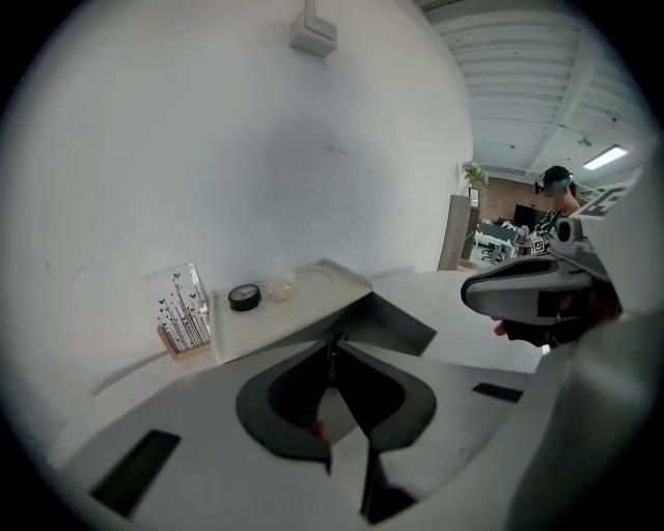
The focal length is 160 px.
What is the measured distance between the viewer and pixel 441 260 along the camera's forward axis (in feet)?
3.190

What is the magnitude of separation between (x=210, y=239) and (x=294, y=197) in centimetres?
15.8

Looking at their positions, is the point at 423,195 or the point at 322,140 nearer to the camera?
the point at 322,140

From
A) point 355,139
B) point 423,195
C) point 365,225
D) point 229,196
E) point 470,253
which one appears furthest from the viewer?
point 470,253

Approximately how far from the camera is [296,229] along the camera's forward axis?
29.0 centimetres

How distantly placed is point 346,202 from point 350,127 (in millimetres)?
177

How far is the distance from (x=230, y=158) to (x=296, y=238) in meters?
0.176

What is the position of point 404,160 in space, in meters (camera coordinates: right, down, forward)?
(0.236, -0.340, 0.425)

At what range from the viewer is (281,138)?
0.712ft

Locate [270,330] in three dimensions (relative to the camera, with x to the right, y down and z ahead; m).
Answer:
(-0.074, 0.080, 0.177)

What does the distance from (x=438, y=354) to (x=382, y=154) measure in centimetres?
47.6

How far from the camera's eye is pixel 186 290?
193 mm

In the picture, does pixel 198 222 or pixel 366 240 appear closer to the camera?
pixel 198 222

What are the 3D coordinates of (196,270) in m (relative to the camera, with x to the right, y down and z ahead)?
(-0.211, 0.008, 0.203)

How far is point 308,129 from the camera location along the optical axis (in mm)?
236

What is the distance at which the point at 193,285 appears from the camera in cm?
20.0

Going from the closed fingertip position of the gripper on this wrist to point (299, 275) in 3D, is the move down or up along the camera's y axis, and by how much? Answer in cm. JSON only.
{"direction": "up", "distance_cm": 3.4}

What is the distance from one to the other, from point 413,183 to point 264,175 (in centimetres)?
51.2

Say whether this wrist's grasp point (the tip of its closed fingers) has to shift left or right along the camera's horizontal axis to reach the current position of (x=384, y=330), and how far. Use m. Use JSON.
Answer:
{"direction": "right", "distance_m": 0.084}

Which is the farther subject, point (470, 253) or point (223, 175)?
point (470, 253)

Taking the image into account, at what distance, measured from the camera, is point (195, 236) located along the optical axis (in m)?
0.191

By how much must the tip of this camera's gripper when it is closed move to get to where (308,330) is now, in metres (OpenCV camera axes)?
(-0.040, 0.039, 0.103)

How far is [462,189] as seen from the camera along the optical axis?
97.4cm

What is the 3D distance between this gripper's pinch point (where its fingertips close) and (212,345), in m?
0.142

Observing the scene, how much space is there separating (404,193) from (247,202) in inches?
18.64

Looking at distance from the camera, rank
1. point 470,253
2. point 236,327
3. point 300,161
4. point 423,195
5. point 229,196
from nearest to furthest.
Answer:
point 236,327 < point 229,196 < point 300,161 < point 423,195 < point 470,253

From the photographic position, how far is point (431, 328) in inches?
7.33
